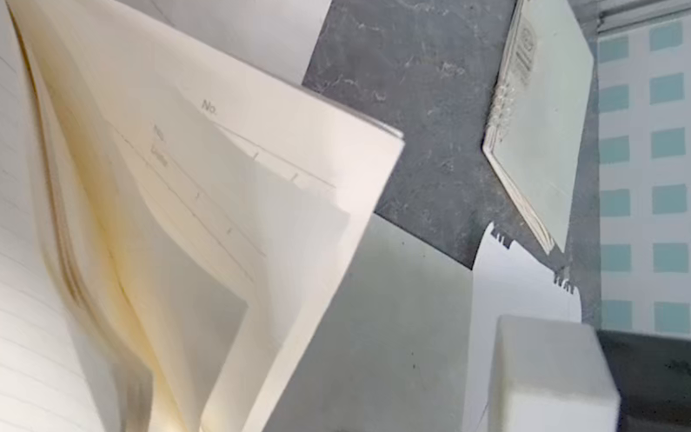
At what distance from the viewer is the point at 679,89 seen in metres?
0.792

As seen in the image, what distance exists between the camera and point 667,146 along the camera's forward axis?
2.584ft

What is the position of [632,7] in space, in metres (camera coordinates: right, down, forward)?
(0.310, -0.226, 0.809)

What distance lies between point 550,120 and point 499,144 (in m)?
0.104

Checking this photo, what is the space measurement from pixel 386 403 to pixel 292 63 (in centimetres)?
19.5

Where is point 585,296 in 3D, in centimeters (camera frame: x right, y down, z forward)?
(21.7, 7.4, 66.8)

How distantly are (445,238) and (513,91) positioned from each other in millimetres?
149

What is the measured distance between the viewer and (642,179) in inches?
31.25

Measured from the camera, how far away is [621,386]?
14.5 centimetres

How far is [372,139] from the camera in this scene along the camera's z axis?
164 mm

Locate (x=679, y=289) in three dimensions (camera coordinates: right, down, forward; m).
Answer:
(0.331, 0.073, 0.755)

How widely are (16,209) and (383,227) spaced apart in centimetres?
23.6

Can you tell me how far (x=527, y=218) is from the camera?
0.561 meters

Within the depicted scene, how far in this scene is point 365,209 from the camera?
0.167 metres

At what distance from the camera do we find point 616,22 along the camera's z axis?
2.707 feet

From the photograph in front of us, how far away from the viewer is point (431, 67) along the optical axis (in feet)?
1.476

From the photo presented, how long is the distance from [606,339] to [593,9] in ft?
2.200
